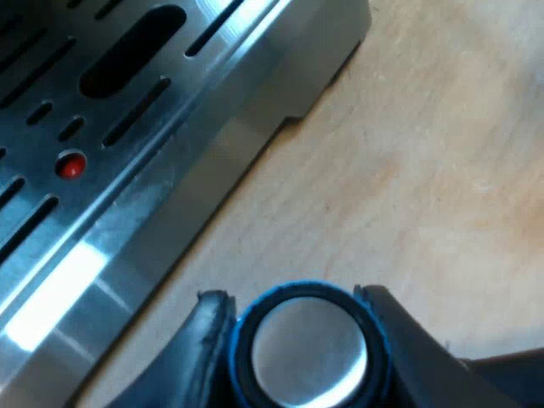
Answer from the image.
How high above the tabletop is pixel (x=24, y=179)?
It's 5.6 centimetres up.
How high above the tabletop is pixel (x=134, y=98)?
It's 5.7 centimetres up.
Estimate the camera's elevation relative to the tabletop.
It's 20.1 centimetres up.
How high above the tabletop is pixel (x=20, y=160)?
Its height is 5.7 centimetres.
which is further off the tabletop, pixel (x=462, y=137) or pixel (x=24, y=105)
It's pixel (x=24, y=105).
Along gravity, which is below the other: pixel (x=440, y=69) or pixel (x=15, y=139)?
It's pixel (x=440, y=69).
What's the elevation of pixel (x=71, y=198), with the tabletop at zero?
Its height is 5.7 centimetres.
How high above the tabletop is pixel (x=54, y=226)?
Its height is 5.7 centimetres.
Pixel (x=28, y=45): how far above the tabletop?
Its height is 5.5 centimetres.
